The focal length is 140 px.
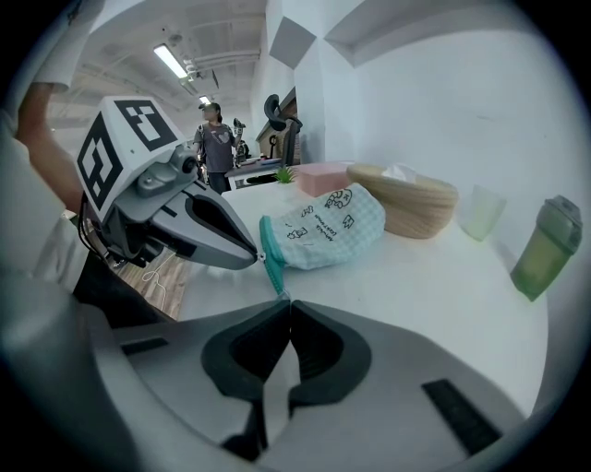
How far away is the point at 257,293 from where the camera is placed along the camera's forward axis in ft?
0.453

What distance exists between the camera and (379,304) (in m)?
0.114

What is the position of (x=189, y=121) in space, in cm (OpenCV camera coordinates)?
(-312.8, -330.6, 284.7)

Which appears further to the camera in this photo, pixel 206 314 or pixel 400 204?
pixel 400 204

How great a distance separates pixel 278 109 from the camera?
622 mm

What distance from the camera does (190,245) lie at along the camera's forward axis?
0.320 ft

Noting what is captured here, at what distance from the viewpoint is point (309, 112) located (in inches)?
25.34

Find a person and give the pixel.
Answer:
(217, 138)

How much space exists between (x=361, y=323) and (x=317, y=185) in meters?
0.341

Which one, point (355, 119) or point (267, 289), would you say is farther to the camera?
point (355, 119)

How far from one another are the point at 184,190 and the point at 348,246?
0.645 ft

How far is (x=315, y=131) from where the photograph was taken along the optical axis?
0.664 metres

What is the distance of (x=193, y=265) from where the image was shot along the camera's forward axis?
0.575 feet

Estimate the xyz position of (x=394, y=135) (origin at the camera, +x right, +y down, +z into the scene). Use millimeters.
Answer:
(400, -393, 419)

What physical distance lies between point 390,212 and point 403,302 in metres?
0.144

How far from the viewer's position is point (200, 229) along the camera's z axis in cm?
10.6

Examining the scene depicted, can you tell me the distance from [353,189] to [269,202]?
0.232 metres

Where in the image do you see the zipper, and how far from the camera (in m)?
(274, 276), 0.142 m

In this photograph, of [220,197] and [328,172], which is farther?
[328,172]
